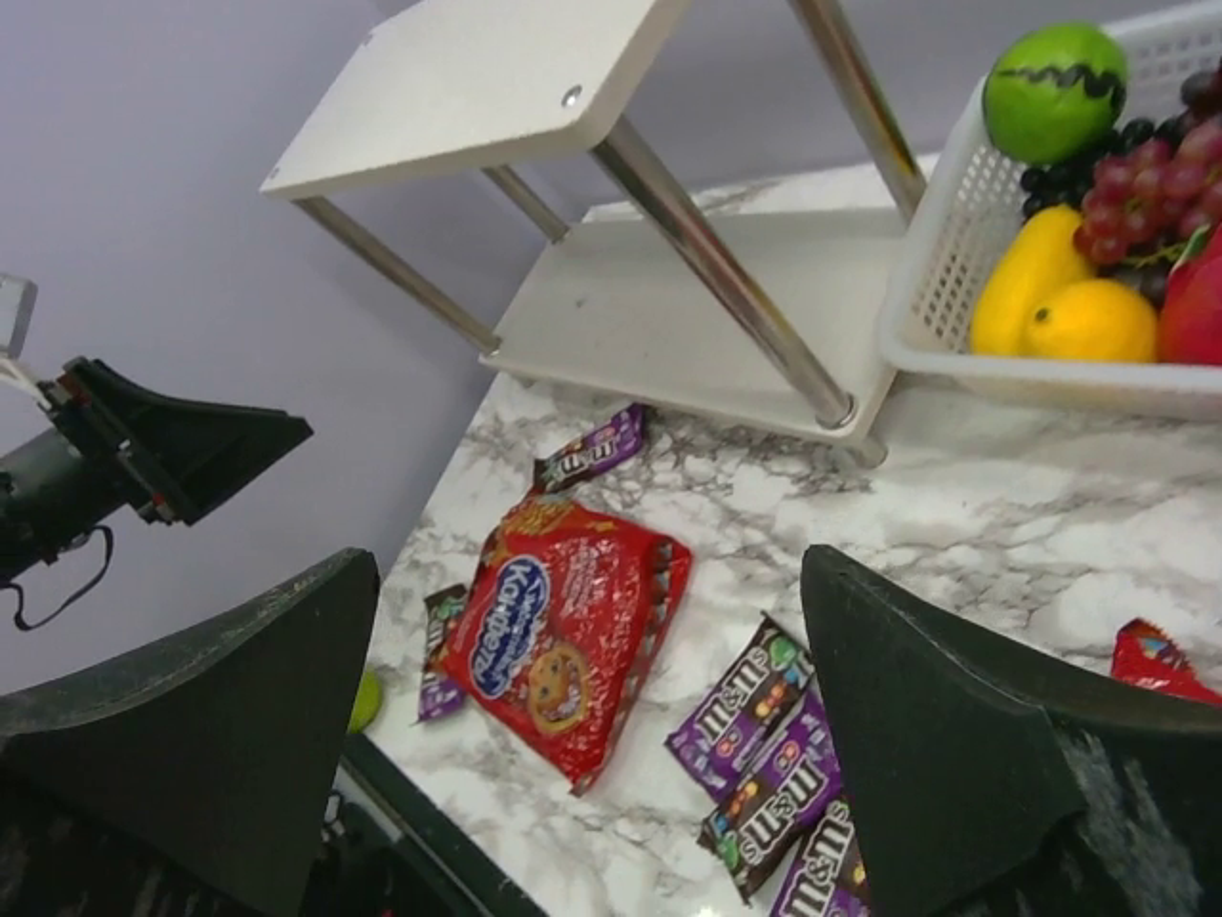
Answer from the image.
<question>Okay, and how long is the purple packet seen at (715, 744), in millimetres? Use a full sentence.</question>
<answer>In the real world, the longest dimension of the purple packet seen at (715, 744) is about 118 mm.</answer>
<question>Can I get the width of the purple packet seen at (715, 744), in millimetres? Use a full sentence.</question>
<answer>Width-wise, the purple packet seen at (715, 744) comes in at 48 mm.</answer>
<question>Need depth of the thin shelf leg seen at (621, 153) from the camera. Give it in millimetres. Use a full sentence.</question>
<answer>Looking through the camera, the thin shelf leg seen at (621, 153) is about 347 mm away.</answer>
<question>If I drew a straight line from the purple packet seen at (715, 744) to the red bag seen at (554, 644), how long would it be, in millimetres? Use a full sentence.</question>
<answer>The distance of the purple packet seen at (715, 744) from the red bag seen at (554, 644) is about 160 mm.</answer>
